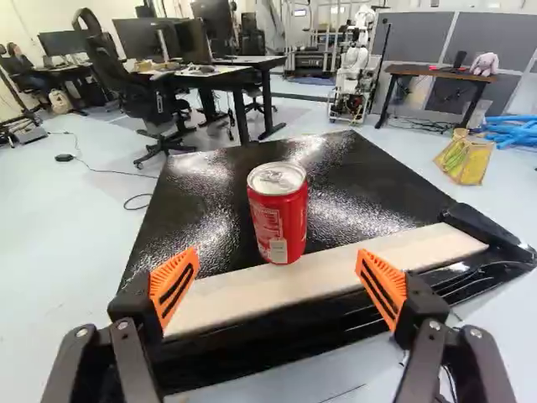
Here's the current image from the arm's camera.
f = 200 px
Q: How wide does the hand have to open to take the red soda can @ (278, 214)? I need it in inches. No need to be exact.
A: approximately 2 inches
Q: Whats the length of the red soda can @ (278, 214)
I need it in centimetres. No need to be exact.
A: approximately 11 centimetres
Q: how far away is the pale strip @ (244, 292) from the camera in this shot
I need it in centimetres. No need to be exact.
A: approximately 21 centimetres
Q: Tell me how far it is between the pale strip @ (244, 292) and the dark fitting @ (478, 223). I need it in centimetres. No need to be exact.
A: approximately 30 centimetres
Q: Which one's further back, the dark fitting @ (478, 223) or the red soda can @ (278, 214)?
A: the dark fitting
